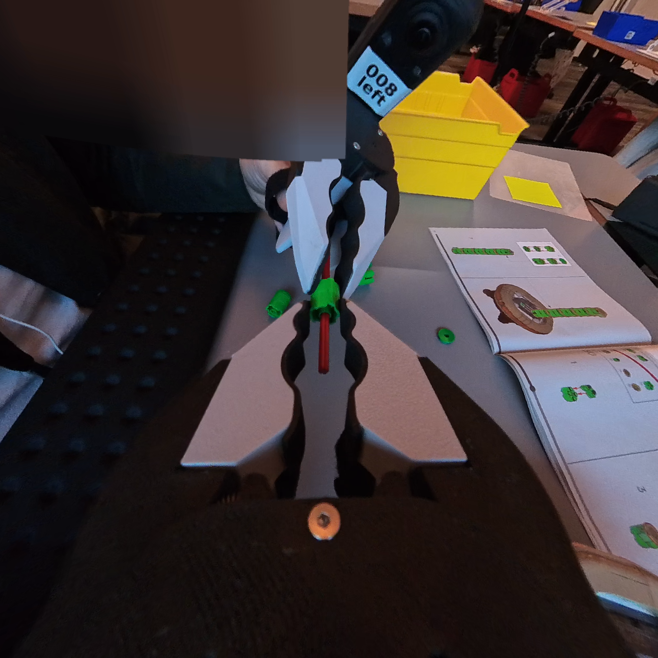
Need to know the nearer one: the spot at x=45, y=156 or the open paper instruction booklet @ x=534, y=302. Use a full sentence. -> Looking at the spot at x=45, y=156 and the open paper instruction booklet @ x=534, y=302, the camera sits closer to the spot at x=45, y=156.
So how far away from us is the small green lego sleeve @ x=323, y=298 in this picture? Use a full sentence. -> The z-distance from the camera to the small green lego sleeve @ x=323, y=298 is 14.1 centimetres.
The spot at x=546, y=486 vs the thin red plastic axle @ x=323, y=341: is the first one farther from the camera? Write 1 for yes and 0 for no. -> 1
Which one is farther, camera-wise: the loose green lego cylinder @ x=278, y=302 or the spot at x=536, y=36? Use a full sentence. -> Of the loose green lego cylinder @ x=278, y=302 and the spot at x=536, y=36, the one with the larger depth is the spot at x=536, y=36.
Based on this photo, what's the distance between the small green lego sleeve @ x=323, y=298 and the spot at x=536, y=36? Use a full sentence. -> The real-world distance between the small green lego sleeve @ x=323, y=298 and the spot at x=536, y=36 is approximately 366.3 centimetres.
